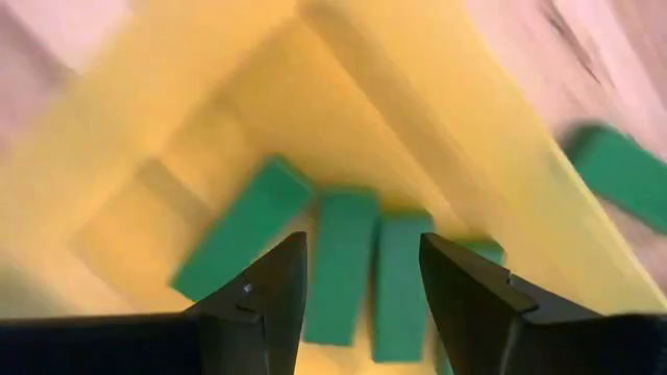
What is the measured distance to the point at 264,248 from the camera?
0.153 metres

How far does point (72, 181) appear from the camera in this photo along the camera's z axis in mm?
154

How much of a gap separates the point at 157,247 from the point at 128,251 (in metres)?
0.015

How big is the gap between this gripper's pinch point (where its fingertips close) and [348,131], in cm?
5.9

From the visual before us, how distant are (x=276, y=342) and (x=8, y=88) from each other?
16.5 centimetres

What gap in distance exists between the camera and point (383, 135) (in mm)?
150

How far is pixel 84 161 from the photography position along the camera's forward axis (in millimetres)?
152

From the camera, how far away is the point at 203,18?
0.448ft

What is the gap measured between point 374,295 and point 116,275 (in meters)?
0.128

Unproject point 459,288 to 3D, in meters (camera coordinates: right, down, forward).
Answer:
(0.028, 0.024, 0.080)

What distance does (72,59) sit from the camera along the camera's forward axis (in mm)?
140

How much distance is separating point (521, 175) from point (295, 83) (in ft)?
0.363

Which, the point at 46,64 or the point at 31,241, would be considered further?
the point at 31,241

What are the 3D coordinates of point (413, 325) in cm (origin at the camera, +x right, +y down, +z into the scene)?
(3.4, 6.5, 16.0)

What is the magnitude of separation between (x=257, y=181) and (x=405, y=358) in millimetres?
111

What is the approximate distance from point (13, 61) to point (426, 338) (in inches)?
8.60

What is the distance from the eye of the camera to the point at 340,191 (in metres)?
0.156

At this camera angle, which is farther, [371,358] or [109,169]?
[371,358]

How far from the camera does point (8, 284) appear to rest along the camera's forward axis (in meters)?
0.168

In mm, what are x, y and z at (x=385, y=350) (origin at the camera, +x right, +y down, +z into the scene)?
(21, 79, 164)

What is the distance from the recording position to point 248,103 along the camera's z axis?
5.73 inches

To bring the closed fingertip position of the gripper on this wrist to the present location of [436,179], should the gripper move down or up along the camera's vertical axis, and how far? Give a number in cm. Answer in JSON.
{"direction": "up", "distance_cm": 2.2}

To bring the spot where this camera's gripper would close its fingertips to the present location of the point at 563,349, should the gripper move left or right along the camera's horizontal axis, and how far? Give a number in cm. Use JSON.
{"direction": "right", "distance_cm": 2.2}

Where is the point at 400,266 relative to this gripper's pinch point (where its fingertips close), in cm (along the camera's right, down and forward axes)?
(1.6, 1.6, 4.2)
